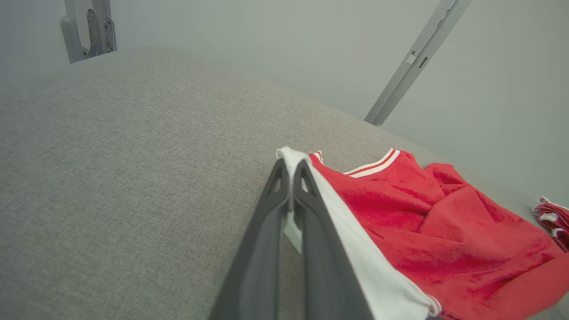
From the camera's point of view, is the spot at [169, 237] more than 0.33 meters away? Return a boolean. False
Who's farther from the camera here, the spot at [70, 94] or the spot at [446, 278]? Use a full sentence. Comparing how far the spot at [70, 94] and the spot at [446, 278] are from the camera, the farther is the spot at [70, 94].
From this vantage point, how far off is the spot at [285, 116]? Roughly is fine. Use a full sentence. The range from the camera to the spot at [285, 116] is 0.34 meters.
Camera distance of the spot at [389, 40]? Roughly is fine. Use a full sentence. Judging by eye, the spot at [389, 40] is 0.63 meters from the camera.
